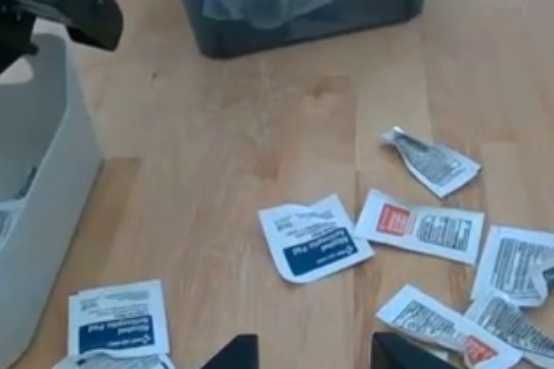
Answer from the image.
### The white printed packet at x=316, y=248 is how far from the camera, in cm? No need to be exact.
31

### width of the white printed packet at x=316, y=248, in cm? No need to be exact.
5

